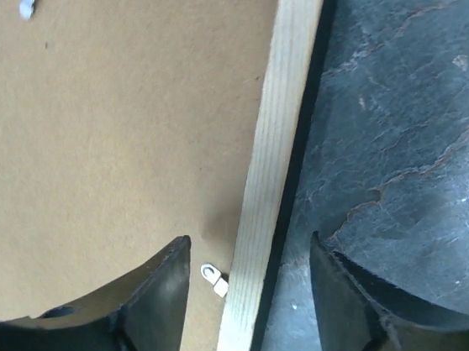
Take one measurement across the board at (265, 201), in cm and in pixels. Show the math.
Actual size ≈ 1.6 cm
Endpoints: (243, 197), (280, 205)
Size in pixels = √((280 - 243)² + (205 - 197)²) = 38 px
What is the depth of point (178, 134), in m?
0.159
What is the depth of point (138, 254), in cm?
18.0
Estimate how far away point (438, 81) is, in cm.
12.2
